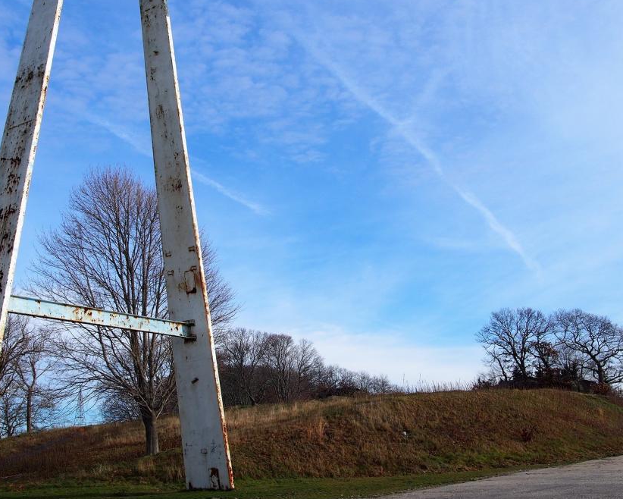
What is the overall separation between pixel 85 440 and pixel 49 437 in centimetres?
730

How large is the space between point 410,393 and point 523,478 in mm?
15519

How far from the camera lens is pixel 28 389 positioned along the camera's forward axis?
3295 cm

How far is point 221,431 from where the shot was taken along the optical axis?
13164mm

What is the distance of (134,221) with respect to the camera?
20.8 metres

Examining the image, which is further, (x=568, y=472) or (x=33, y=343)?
(x=33, y=343)

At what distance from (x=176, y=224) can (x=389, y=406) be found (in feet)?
47.5

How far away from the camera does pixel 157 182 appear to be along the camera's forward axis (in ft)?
46.6

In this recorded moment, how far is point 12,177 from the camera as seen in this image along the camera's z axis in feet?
33.4

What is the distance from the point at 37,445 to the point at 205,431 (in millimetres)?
18158

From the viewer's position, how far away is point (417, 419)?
2472 centimetres

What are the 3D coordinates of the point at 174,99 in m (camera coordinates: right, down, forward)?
(-2.91, -3.17, 14.34)

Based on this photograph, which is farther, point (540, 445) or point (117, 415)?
point (117, 415)

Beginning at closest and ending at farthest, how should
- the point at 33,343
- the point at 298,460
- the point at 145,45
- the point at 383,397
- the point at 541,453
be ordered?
the point at 145,45, the point at 298,460, the point at 541,453, the point at 383,397, the point at 33,343

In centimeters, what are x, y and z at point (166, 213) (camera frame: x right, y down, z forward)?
(-303, -74, 1399)

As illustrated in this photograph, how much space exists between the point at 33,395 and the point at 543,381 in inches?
1347

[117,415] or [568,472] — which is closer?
[568,472]

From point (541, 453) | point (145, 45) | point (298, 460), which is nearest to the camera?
point (145, 45)

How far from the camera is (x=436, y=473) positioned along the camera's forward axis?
19059mm

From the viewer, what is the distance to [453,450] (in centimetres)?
2219

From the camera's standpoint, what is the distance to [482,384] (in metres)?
46.1

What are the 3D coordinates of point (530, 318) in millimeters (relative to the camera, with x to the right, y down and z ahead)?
(23751, 7565, 73465)

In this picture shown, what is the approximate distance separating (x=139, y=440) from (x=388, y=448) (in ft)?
27.0
